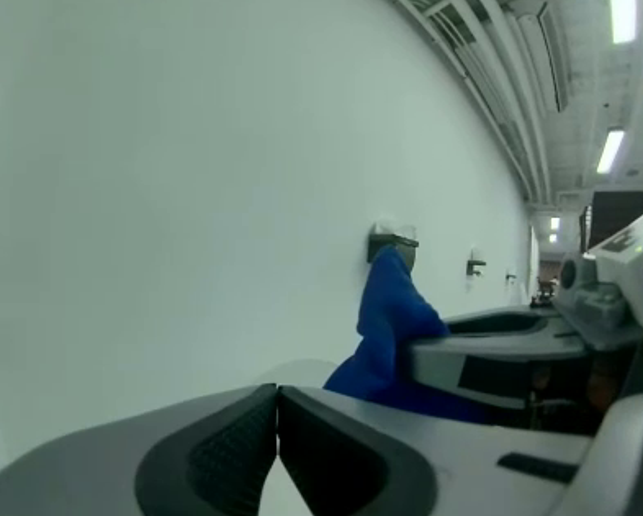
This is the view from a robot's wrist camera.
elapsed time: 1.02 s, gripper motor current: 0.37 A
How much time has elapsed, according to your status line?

1.02 s

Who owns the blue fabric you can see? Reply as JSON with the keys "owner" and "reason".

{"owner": null, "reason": "The photo can't show who owns the blue fabric."}

Measure the straight-line distance from point [308, 231] to point [321, 194]. Report lengths in inches. Return JSON.

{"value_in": 4.9}

How far into the scene is point [301, 100], counting from the camera? Report lengths in inches. Return JSON.

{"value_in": 26.5}

If I'm looking through this camera, how far away is point [213, 310]? Report lengths in inches. Return JSON.

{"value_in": 20.6}

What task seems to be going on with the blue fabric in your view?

Hanging a blue cloth on, or taking it off, a wall hook

What's the distance between the cloth seen at [393, 343] and point [213, 310]? Report lengths in inches. Return JSON.

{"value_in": 19.3}

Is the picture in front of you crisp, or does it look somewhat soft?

It looks somewhat soft and blurry, with a slight greenish tint.

